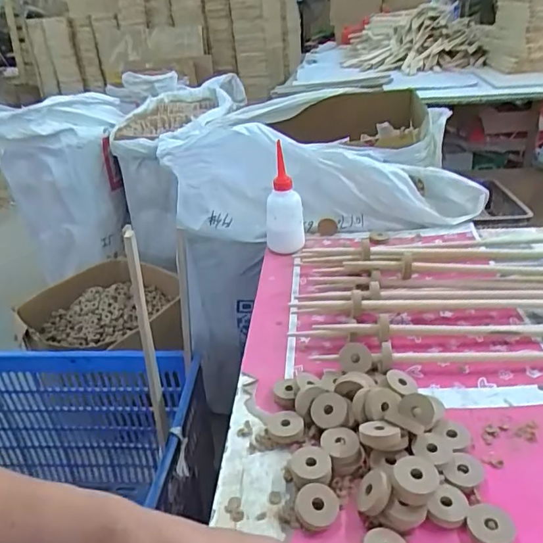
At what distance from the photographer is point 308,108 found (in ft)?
3.71

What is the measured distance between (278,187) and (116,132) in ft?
3.39

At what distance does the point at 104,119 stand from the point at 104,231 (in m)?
0.37

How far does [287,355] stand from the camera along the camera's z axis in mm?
581

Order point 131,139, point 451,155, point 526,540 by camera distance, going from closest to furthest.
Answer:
point 526,540 → point 131,139 → point 451,155

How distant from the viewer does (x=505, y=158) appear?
2032 mm

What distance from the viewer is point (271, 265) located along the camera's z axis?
30.76 inches

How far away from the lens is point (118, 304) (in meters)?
1.38

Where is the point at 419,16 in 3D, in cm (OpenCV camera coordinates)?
(60.0, -103.5, 201.0)

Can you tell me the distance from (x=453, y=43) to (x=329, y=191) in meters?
1.51

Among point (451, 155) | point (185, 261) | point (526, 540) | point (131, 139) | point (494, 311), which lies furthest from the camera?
point (451, 155)

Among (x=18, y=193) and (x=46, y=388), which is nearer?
(x=46, y=388)

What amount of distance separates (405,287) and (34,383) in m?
0.84

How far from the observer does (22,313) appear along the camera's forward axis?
143.3 centimetres

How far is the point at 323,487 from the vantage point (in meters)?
0.41

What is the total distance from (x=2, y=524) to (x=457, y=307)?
1.727 ft

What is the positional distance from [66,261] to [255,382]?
4.375ft

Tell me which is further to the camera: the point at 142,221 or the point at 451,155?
the point at 451,155

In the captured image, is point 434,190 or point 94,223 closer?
point 434,190

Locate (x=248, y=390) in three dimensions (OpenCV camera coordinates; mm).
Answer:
(-25, 130, 538)

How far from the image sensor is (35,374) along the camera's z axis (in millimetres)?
1062

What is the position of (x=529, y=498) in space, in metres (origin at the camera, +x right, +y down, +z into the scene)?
(0.210, 0.185, 0.403)

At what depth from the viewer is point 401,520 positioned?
38.5 centimetres
